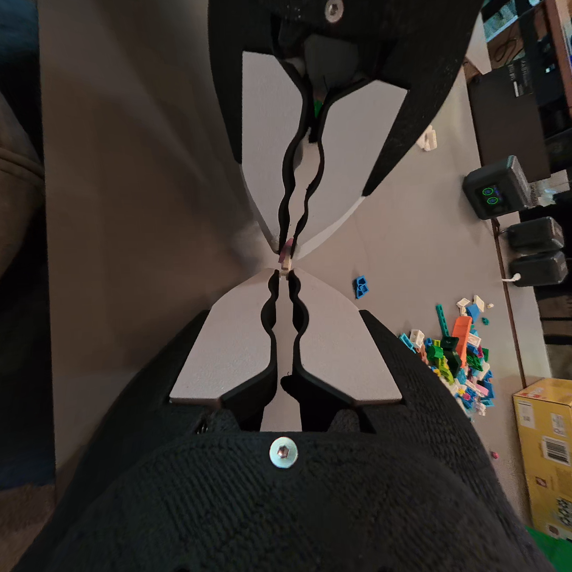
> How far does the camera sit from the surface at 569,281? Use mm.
Its depth is about 1261 millimeters.
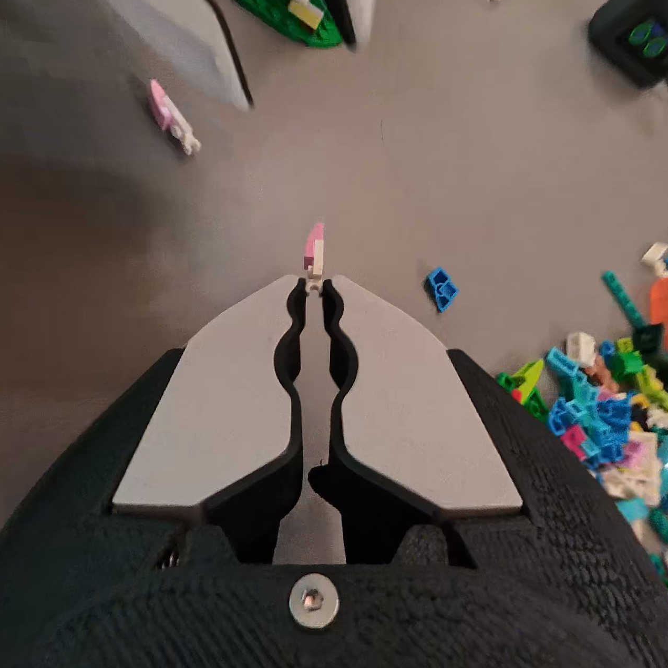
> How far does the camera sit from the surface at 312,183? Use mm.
Its depth is about 186 millimeters.
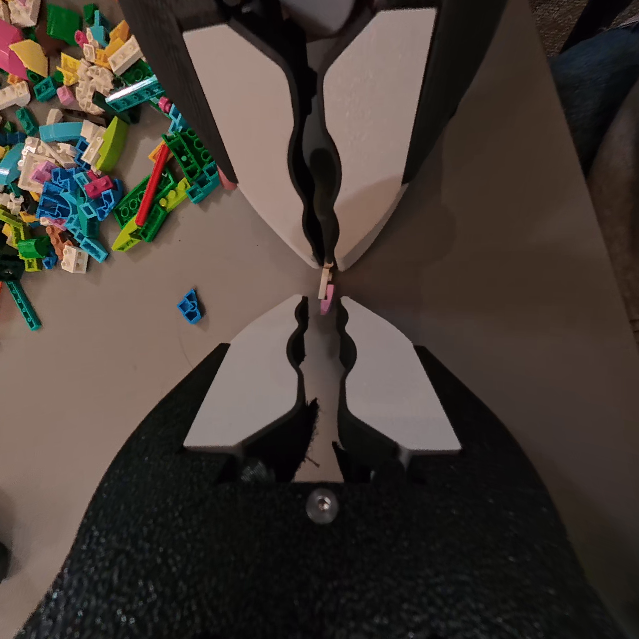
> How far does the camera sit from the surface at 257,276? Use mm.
Its depth is about 157 millimeters.
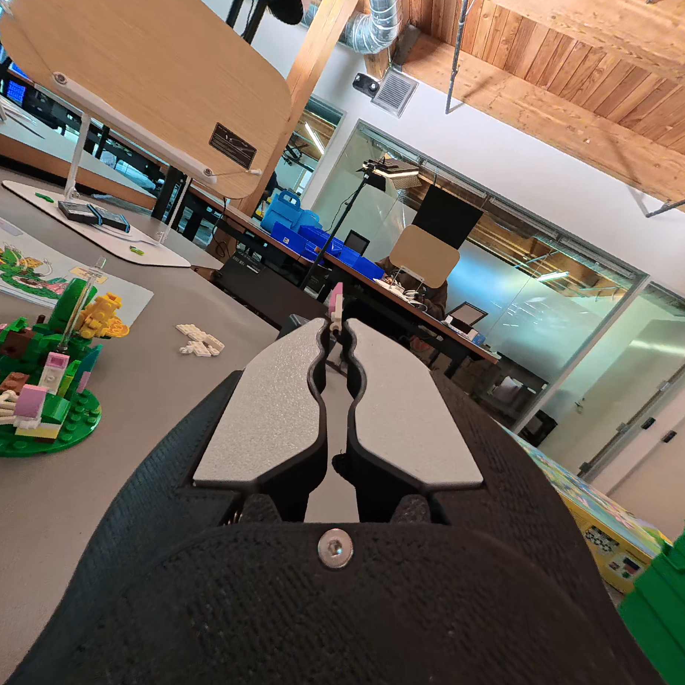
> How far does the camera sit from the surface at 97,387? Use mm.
Its depth is about 210 millimeters.
